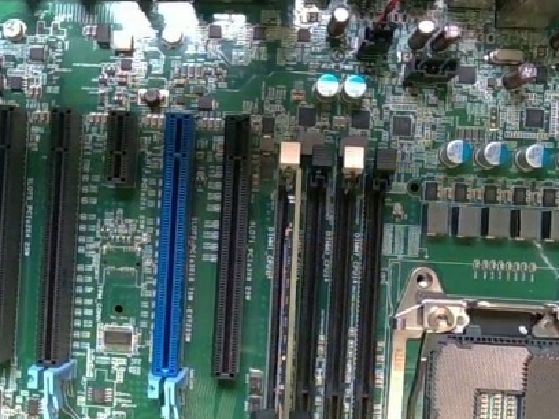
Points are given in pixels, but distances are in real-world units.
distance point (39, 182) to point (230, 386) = 101 mm.
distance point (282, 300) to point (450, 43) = 105 mm.
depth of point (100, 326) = 189 mm.
